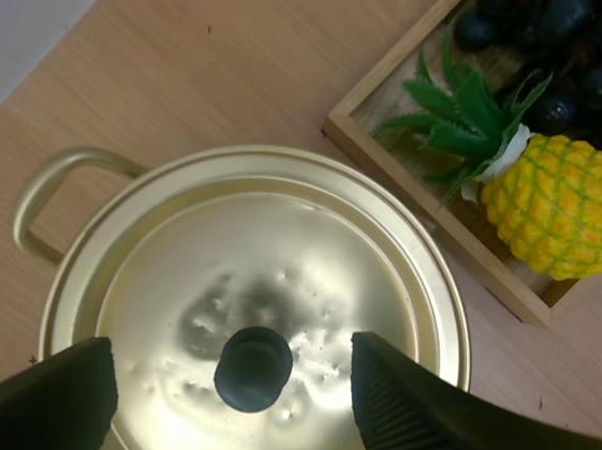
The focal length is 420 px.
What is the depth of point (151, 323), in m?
0.170
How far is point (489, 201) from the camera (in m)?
0.198
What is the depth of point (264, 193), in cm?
17.2
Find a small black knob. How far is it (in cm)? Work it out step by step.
Location: (252, 368)
Edges: (220, 356), (286, 383)
Apparent size = √((286 - 220)² + (383 - 356)²) = 71 px
Actual size ≈ 2.5 cm
Distance from the camera = focal length · actual size / apparent size = 420 · 2.5 / 71 = 14.8 cm
